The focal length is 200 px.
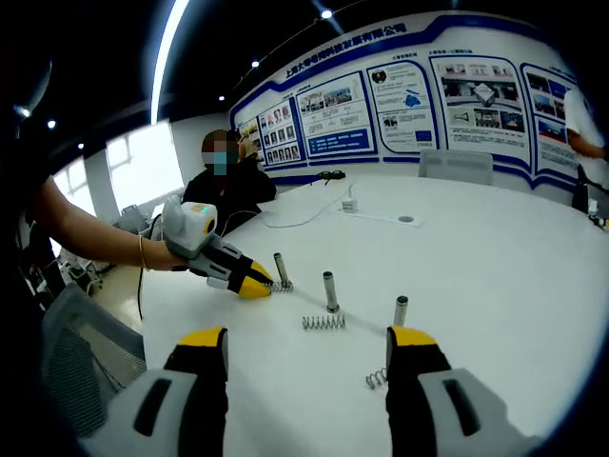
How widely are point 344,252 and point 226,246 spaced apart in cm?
21.5

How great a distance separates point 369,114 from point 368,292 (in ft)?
7.62

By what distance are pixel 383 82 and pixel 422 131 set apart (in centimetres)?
70.3

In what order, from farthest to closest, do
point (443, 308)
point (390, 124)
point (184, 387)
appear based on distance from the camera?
point (390, 124) → point (443, 308) → point (184, 387)

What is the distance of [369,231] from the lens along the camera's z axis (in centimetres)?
43.7

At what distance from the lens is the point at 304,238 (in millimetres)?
468

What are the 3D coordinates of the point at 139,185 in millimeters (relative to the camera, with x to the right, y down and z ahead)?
(-3671, -1099, 3107)

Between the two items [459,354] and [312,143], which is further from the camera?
[312,143]

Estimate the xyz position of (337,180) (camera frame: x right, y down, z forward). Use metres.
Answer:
(0.164, -0.308, 1.082)

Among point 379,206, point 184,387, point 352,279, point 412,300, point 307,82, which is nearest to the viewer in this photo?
point 184,387

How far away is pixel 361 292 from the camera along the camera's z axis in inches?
10.56

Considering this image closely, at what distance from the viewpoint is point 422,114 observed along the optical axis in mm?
1513

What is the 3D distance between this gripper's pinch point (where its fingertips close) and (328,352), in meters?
0.09

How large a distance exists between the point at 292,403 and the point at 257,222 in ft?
1.88

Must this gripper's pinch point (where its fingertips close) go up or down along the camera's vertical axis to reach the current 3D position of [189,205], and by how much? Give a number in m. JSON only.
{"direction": "up", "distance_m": 0.105}

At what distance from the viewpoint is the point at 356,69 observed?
67.55 inches

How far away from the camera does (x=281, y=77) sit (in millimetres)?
2512

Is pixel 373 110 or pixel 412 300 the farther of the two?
pixel 373 110

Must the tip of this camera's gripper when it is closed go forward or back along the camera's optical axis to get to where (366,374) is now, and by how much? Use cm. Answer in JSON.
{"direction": "forward", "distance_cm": 2.9}

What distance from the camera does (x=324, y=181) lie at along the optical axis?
1.12 metres

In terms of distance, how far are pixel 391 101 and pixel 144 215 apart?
4910 mm

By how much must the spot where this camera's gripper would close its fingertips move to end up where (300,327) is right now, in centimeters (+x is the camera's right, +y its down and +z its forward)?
(-1.4, 5.2, 10.6)

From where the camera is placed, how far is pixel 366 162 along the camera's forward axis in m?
2.29

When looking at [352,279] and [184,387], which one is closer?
[184,387]

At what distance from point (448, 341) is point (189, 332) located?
1.123 ft

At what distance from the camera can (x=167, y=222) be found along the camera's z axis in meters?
0.22

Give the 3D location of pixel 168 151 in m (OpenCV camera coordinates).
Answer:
(-3.120, -1.880, 3.409)
